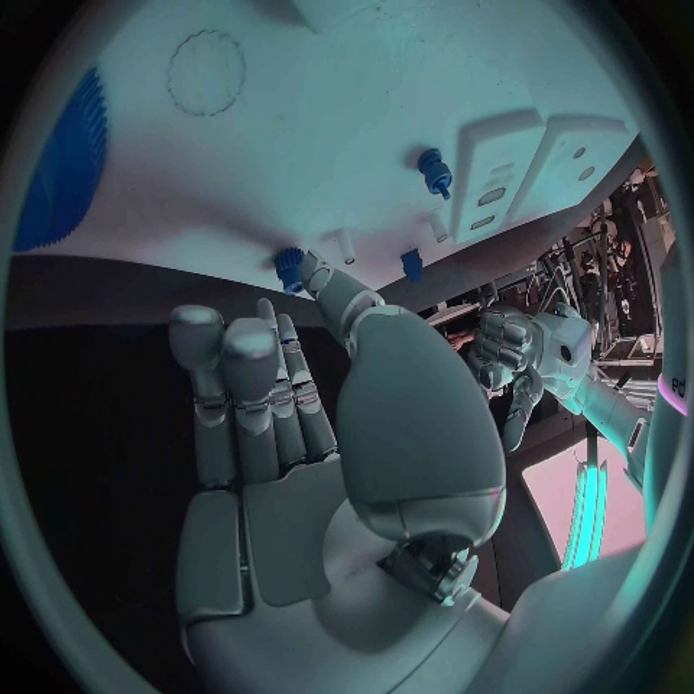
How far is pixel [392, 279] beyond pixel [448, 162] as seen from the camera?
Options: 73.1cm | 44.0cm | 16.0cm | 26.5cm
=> 16.0cm
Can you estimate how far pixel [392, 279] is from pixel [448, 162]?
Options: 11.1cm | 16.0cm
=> 16.0cm
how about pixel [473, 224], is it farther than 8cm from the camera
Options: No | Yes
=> Yes
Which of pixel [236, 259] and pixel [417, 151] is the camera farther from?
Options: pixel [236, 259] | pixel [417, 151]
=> pixel [236, 259]
